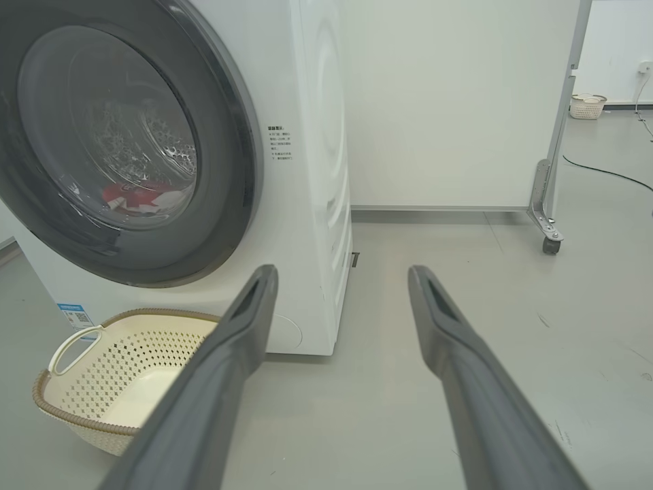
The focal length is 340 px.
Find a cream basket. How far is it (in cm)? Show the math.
Location: (101, 395)
Edges: (70, 427), (157, 309)
Size in the image = √((157 - 70)² + (427 - 309)²) = 147 px
Actual size ≈ 23.7 cm
Depth = focal length × actual size / size in the image = 340 × 23.7 / 147 = 54.8 cm
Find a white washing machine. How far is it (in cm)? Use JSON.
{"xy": [149, 111], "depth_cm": 47.2}
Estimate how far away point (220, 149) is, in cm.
42.7
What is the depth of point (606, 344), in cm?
63.4
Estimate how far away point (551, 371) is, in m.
0.594
